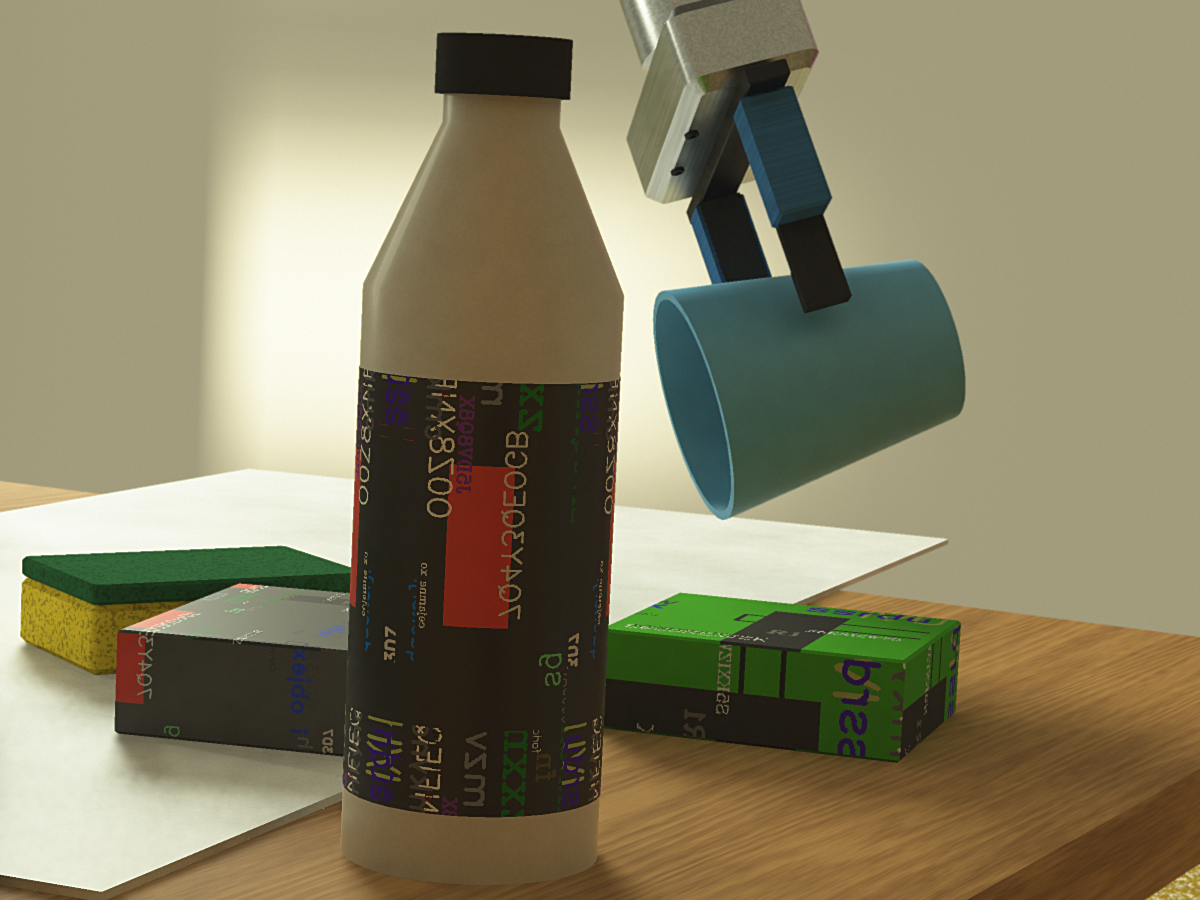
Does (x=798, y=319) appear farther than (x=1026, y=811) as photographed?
Yes

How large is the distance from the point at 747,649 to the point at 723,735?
2.5cm

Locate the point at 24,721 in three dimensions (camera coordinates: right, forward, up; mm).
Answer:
(-152, 734, -72)

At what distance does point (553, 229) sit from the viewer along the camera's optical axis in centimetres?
59.7

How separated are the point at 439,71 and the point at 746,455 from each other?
1.050ft

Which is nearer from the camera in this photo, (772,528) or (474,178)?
(474,178)

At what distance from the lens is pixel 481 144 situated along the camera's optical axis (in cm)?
59.9

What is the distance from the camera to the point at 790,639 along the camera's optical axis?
76.6 centimetres

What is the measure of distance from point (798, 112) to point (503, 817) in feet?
1.213

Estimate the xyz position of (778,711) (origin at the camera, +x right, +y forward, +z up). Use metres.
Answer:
(0.048, 0.754, -0.071)

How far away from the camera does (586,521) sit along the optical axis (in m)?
0.605

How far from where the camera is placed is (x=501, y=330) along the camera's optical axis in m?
0.589

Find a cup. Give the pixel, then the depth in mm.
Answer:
(802,377), 906 mm

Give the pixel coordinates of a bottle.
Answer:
(484,494)

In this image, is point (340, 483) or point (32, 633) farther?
point (340, 483)

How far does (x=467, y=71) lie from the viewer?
0.599 meters

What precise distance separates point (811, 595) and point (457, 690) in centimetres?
42.8

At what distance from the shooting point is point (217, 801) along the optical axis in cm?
65.7

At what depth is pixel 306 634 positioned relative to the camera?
727 mm
